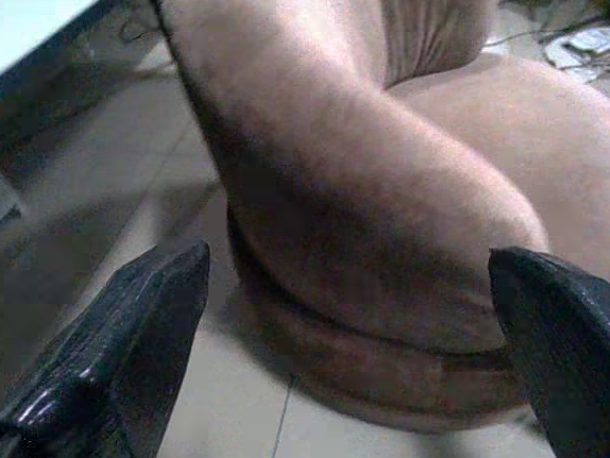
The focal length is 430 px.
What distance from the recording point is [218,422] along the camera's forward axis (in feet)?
2.666

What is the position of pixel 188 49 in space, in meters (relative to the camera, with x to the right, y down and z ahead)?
(-0.107, -0.165, 0.396)

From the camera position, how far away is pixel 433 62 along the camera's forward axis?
0.886 metres

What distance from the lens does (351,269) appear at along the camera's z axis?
1.374ft

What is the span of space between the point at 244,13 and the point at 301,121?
14.3cm

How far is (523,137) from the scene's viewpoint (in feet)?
2.295

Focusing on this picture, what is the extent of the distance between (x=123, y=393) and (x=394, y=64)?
878mm

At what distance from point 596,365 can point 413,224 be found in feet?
0.927

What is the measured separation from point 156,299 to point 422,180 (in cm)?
29.2

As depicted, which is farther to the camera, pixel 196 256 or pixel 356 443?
pixel 356 443

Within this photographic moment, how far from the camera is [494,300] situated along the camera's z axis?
0.099m

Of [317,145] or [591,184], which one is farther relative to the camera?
[591,184]

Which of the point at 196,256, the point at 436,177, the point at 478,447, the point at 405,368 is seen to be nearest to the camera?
the point at 196,256

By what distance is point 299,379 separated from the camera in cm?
85.2

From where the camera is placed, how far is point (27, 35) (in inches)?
14.61

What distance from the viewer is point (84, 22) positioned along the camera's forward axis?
1.346 feet

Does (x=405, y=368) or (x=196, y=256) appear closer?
(x=196, y=256)

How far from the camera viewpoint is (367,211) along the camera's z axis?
0.348 metres

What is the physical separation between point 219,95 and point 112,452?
13.54 inches

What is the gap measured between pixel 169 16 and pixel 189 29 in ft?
0.122

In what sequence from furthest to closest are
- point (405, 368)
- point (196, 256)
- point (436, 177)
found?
point (405, 368)
point (436, 177)
point (196, 256)

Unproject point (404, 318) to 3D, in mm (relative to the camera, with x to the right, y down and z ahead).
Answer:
(104, 94, 456)

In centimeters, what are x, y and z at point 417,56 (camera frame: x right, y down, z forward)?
(22.6, -34.8, 86.3)
